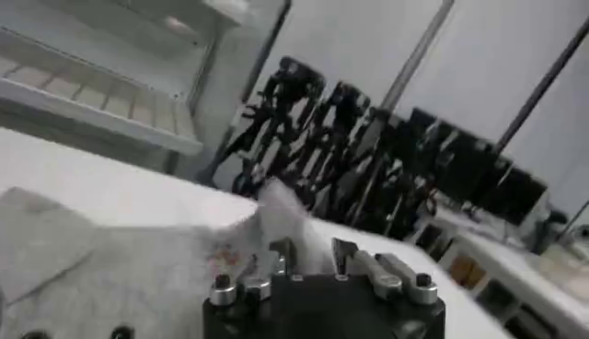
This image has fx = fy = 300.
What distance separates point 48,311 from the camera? Looks like 0.21 m.
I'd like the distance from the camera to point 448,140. About 1.64 m from the camera.
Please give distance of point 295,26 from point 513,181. Roughly 1.57 m in a straight line.
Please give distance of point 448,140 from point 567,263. Just about 0.74 m.
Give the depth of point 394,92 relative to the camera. About 1.78 m from the camera.
